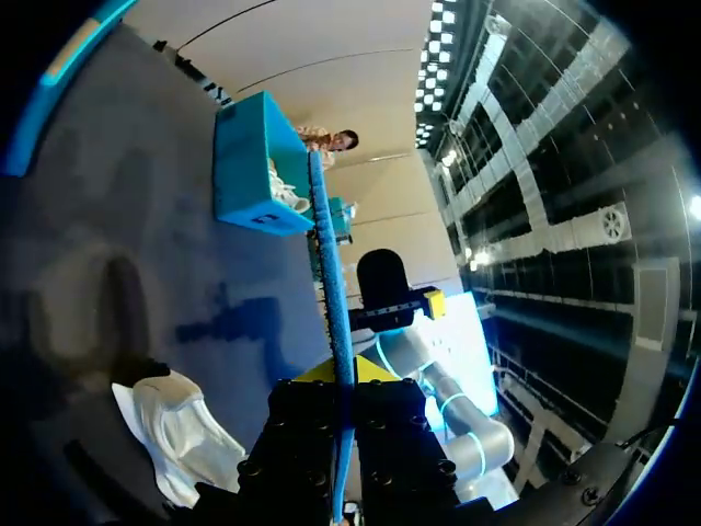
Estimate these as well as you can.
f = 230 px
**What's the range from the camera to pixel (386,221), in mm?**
2493 millimeters

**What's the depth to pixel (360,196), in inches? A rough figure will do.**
102 inches

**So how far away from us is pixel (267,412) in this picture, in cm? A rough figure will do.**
46 centimeters

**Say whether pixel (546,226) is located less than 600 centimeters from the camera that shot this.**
Yes

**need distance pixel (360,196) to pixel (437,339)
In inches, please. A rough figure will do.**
69 inches

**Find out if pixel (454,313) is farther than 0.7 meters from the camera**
Yes

